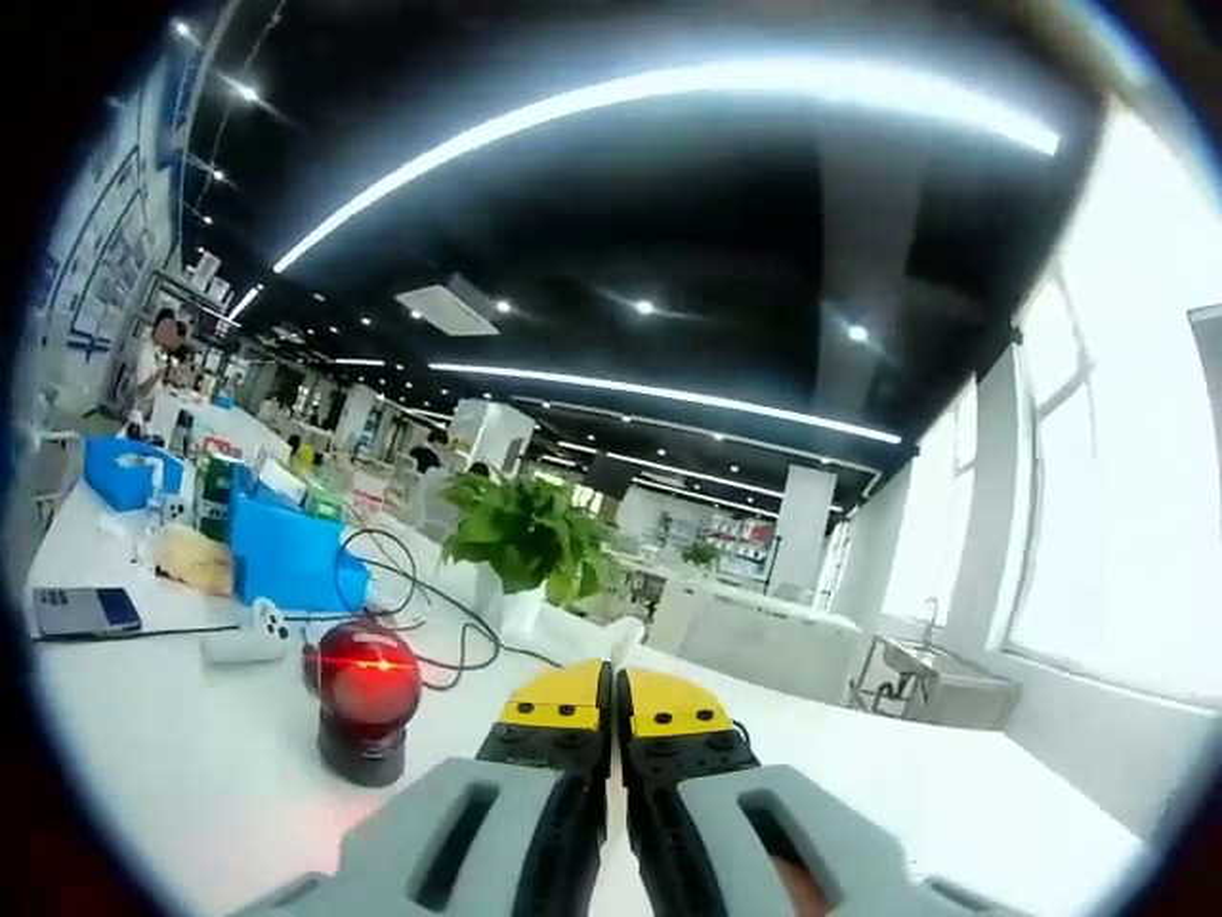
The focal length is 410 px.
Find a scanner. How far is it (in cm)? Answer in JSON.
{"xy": [367, 696], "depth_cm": 21.3}
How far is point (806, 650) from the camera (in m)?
0.876
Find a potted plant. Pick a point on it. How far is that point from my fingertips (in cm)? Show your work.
Where the fingertips would meet: pixel (666, 635), depth ≈ 12.8 cm
Potted plant: pixel (526, 547), depth ≈ 67.1 cm
Ahead = object depth − fingertip depth = 67.1 − 12.8 = 54.3 cm
Right of the fingertips ≈ -19.5 cm
Down from the fingertips ≈ 7.6 cm
Distance = √(ahead² + right² + down²) = √(54.3² + (-19.5)² + 7.6²) = 58.2 cm
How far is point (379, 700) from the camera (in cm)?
21.9
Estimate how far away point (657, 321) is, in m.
3.299
